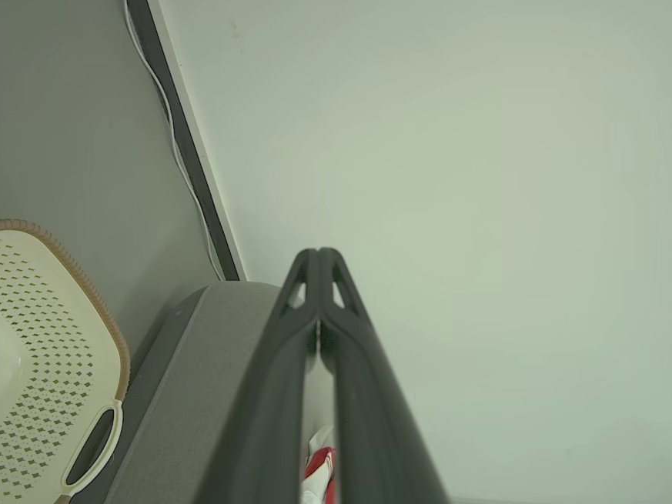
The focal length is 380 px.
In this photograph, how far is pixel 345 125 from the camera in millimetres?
765

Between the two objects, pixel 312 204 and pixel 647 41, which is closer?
pixel 647 41

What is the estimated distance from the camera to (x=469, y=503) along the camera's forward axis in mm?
1615

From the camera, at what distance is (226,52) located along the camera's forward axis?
0.706 meters

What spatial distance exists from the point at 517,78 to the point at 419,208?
309 mm

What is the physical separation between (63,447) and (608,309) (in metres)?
1.108

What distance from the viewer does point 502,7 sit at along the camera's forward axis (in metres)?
0.610

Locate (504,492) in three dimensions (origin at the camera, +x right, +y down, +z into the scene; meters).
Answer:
(0.679, 0.966, 1.548)

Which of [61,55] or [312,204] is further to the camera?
[312,204]

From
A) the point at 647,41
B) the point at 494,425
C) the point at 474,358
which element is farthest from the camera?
the point at 494,425

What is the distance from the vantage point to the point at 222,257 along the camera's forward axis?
1002 millimetres

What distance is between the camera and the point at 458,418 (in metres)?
1.294

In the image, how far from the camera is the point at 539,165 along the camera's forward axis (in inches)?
29.68

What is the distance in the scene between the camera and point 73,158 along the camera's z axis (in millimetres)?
551

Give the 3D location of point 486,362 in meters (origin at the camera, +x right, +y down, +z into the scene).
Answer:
(0.431, 0.312, 1.102)

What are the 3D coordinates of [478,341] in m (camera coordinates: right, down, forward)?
(0.390, 0.242, 1.056)

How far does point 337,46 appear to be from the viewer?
678 mm

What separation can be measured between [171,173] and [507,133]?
707mm

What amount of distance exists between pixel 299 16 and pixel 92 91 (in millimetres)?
386

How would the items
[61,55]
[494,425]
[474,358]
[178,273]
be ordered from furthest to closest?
[494,425] > [474,358] > [178,273] > [61,55]

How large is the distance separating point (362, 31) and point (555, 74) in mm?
344

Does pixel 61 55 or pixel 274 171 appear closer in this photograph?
pixel 61 55

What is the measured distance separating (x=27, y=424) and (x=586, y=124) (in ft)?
3.256
